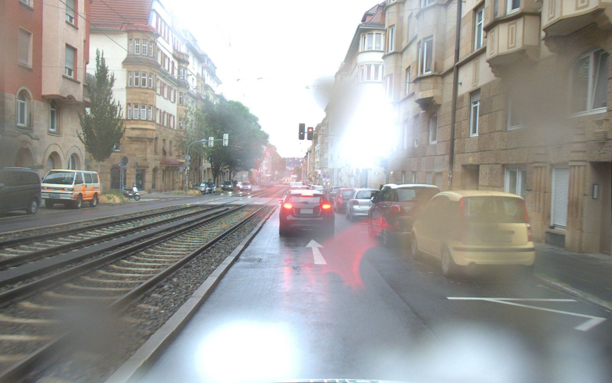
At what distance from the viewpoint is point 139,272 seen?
9553 mm

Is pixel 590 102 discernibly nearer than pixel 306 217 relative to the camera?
Yes

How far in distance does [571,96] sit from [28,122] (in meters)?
29.6

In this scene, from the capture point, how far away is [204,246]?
1369 cm

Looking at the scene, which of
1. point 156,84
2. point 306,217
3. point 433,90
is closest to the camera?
point 306,217

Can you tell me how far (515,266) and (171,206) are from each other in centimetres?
2460

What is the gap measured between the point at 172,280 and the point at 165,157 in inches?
2228

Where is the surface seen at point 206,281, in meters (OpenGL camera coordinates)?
(-1.61, -1.35, -7.89)

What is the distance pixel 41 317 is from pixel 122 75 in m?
53.0

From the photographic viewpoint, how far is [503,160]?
57.5ft

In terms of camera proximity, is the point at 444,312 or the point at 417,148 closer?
the point at 444,312

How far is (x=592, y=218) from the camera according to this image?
488 inches

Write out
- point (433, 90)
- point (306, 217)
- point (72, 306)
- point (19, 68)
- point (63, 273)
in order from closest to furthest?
point (72, 306) < point (63, 273) < point (306, 217) < point (433, 90) < point (19, 68)

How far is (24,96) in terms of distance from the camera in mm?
30628

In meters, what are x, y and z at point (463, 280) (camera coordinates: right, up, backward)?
(2.64, -1.51, -8.90)

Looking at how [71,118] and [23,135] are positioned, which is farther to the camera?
[71,118]

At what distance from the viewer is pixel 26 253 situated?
11449 mm

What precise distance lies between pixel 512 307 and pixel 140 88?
5220 cm

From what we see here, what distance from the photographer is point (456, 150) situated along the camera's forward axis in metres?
22.7

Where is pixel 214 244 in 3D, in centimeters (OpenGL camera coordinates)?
(-257, -143, -1375)

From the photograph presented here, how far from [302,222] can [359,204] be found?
7.84 m

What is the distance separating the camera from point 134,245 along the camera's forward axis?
42.7 ft

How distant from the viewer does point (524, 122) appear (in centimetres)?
1647
